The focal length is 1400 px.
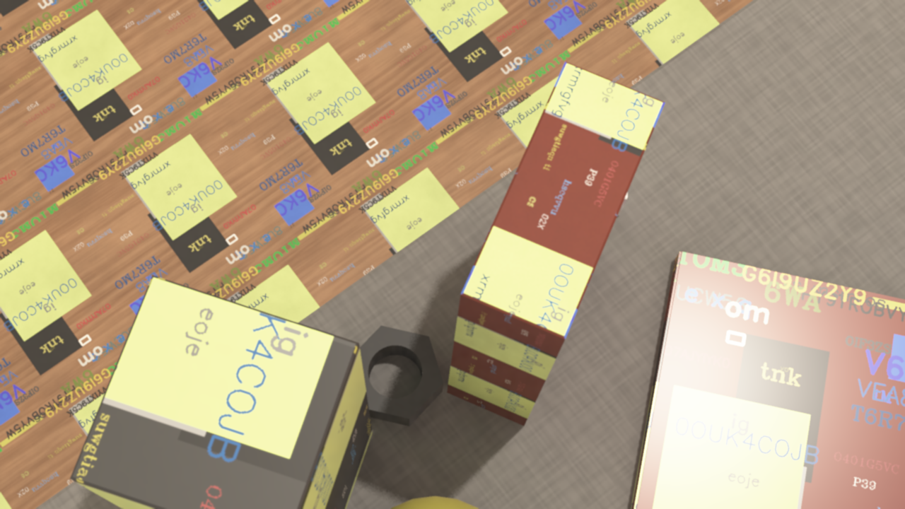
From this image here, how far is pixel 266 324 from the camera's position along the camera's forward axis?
46.3 cm

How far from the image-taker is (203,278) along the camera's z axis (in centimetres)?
138.3

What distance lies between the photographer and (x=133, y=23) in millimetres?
1459

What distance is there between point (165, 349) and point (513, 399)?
18.4cm

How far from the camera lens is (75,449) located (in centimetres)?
133.1

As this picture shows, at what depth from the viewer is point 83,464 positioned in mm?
448

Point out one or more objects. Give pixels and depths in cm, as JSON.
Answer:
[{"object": "nut", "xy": [411, 350], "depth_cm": 62.9}]

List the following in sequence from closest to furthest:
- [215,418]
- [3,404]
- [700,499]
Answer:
[215,418] < [700,499] < [3,404]

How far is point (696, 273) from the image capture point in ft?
2.141

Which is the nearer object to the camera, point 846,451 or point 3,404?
point 846,451

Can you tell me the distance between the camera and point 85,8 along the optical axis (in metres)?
1.462

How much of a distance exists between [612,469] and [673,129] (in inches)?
6.69

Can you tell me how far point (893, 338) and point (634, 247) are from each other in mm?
126

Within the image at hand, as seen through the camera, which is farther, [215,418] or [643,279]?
[643,279]

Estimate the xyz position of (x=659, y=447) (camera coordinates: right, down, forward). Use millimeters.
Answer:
(93, 87, 629)

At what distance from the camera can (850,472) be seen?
628mm

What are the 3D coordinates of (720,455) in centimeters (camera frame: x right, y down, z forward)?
(12.0, 9.0, 62.9)

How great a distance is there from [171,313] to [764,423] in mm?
295
